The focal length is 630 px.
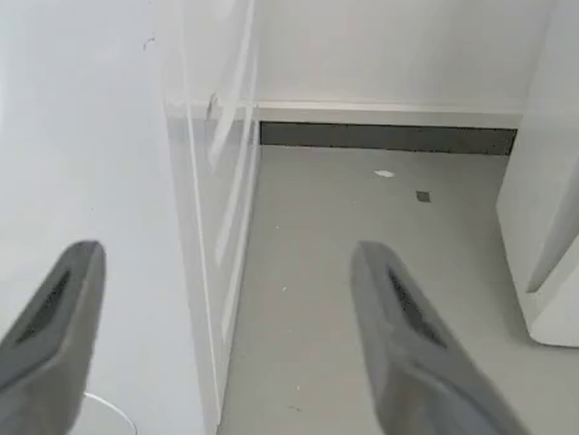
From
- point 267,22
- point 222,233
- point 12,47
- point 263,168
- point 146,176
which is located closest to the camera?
point 12,47

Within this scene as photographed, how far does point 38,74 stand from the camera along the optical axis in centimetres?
27.4

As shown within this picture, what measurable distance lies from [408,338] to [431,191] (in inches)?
31.39

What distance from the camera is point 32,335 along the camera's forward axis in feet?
0.283

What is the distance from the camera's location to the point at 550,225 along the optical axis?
60.2 cm

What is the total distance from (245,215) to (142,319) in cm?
36.2

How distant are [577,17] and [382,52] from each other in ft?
1.014

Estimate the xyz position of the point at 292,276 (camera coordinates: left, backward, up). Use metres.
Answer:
(-0.002, -0.747, -0.070)

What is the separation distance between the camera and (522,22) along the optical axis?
789 millimetres

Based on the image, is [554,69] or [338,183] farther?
[338,183]

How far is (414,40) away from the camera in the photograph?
82.0 cm

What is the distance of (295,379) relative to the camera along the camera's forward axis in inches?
25.01

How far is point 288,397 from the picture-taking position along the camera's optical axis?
2.038ft

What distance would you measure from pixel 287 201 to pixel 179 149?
0.535 meters

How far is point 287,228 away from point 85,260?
714 mm

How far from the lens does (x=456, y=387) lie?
0.273ft

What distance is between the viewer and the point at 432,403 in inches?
3.27

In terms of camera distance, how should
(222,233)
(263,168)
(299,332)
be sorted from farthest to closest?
(263,168) > (299,332) > (222,233)

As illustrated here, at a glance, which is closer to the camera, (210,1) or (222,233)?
(210,1)

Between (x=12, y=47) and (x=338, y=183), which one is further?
(x=338, y=183)

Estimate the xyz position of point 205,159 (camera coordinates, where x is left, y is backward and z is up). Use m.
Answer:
(0.056, -0.412, 0.038)

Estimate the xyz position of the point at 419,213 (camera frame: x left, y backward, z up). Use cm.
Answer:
(-16.6, -83.5, 0.6)

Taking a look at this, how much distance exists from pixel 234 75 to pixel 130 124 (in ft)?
0.942
